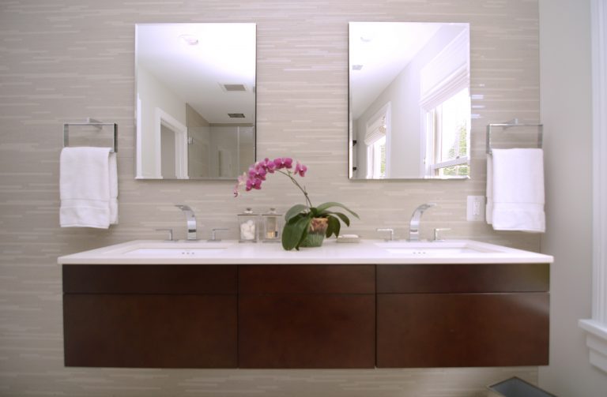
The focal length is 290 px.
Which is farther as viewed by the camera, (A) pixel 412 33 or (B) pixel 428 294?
(A) pixel 412 33

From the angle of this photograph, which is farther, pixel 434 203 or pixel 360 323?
pixel 434 203

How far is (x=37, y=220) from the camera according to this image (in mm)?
1645

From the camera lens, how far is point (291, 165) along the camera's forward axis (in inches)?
55.4

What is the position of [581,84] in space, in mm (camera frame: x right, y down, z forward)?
(1329, -548, 1392)

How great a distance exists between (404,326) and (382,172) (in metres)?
0.82

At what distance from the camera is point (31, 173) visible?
1.64 meters

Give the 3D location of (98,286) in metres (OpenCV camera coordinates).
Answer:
(-0.80, 0.34, 1.13)

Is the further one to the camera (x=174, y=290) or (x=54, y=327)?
(x=54, y=327)

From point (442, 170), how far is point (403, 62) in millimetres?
644

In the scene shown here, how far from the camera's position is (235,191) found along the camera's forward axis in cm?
149

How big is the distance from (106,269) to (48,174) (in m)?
0.95

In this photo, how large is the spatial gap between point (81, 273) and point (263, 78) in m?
1.27

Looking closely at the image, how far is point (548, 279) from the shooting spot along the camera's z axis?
1.14 metres

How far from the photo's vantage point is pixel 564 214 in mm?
1473

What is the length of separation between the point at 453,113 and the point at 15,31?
251cm

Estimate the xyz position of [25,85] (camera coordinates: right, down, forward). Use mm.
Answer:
(-1565, -637, 1639)

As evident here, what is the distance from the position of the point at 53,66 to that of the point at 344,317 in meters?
2.04

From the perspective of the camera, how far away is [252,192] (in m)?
1.65

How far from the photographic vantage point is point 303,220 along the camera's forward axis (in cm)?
133

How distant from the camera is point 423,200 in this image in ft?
5.41
